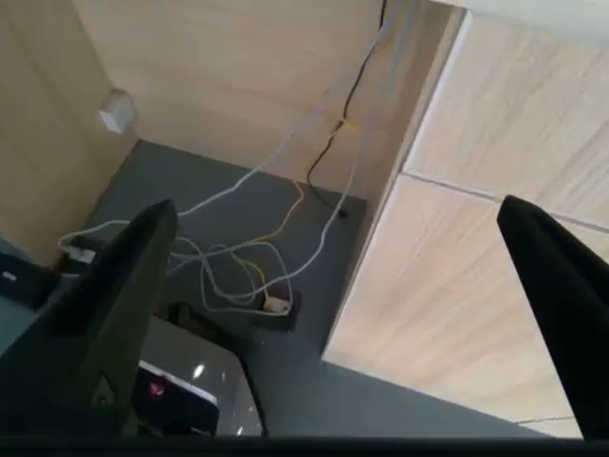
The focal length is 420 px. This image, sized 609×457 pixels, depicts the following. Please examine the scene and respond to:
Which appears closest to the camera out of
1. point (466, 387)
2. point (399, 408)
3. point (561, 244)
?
point (561, 244)

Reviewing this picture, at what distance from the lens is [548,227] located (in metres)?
0.11

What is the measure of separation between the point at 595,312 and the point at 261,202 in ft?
3.74

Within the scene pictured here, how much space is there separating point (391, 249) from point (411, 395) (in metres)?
0.69

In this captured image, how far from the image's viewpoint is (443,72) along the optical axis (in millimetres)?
226

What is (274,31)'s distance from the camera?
803 millimetres

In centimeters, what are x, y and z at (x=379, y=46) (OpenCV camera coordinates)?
(13.6, -32.8, 74.2)

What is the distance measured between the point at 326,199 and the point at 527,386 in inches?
26.93

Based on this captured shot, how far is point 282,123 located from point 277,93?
0.327 ft

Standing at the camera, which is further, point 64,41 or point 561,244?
point 64,41

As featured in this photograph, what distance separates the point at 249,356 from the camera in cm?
105.2

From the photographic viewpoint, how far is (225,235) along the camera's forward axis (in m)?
1.17

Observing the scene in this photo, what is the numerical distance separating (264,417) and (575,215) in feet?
2.87

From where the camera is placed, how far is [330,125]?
3.194 ft

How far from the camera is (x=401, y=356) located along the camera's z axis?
30.84 inches

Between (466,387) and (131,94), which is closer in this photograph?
(466,387)

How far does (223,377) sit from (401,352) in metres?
0.34

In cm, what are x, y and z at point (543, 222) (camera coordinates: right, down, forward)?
(6.4, -0.2, 10.9)

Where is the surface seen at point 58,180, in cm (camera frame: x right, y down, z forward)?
(-61.5, -12.0, 104.7)

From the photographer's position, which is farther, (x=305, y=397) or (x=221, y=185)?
(x=221, y=185)

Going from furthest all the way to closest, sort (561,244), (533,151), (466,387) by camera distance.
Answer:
(466,387)
(533,151)
(561,244)

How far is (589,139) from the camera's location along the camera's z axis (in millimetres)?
238

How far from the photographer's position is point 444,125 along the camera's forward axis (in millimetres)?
261
